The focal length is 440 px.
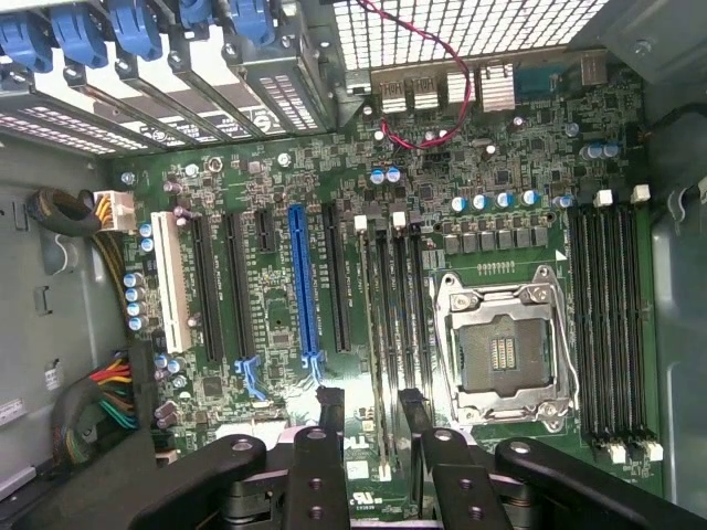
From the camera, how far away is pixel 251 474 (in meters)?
0.092

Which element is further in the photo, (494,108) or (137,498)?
(494,108)

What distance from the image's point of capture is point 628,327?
0.841 feet

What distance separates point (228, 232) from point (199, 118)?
0.230ft

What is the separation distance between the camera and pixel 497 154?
256 mm

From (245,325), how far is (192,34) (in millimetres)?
167

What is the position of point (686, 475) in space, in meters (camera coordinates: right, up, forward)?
(0.190, -0.117, 0.245)

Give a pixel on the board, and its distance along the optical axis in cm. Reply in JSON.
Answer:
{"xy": [270, 330], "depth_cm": 27.3}

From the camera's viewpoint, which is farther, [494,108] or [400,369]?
[400,369]

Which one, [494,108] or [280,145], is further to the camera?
[280,145]

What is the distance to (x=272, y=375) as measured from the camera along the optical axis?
0.896 feet

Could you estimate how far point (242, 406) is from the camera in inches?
10.94

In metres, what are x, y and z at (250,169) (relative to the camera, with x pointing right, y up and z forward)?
(-0.062, 0.061, 0.265)

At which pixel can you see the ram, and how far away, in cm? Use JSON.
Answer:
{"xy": [373, 351], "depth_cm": 26.6}

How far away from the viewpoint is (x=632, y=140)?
252mm

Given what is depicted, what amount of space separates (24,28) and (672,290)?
323 mm

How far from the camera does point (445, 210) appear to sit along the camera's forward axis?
0.855 ft

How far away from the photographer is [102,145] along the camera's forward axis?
0.242 metres

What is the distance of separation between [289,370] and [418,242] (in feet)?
0.370
